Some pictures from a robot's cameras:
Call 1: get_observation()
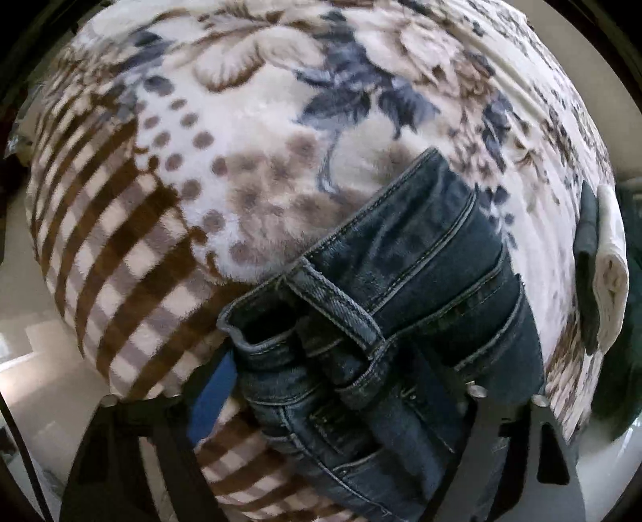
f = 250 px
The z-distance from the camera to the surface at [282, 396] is 12.4cm.
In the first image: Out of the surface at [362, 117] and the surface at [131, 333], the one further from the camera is the surface at [362, 117].
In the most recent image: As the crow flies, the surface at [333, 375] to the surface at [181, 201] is 13.0cm.
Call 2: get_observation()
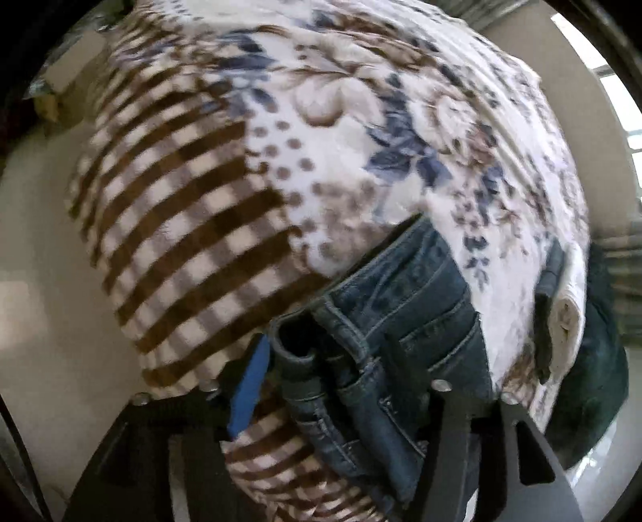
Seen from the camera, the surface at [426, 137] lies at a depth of 24.7cm.
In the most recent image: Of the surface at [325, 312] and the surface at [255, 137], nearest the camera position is the surface at [325, 312].
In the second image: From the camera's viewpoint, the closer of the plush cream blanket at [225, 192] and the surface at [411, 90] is the plush cream blanket at [225, 192].
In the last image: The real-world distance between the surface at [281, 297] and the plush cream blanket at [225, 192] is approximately 9.0cm.
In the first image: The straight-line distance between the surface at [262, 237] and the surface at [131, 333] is 10.4cm.
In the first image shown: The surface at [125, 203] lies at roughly 11.4cm from the camera.
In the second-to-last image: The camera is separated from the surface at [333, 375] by 12.0cm.
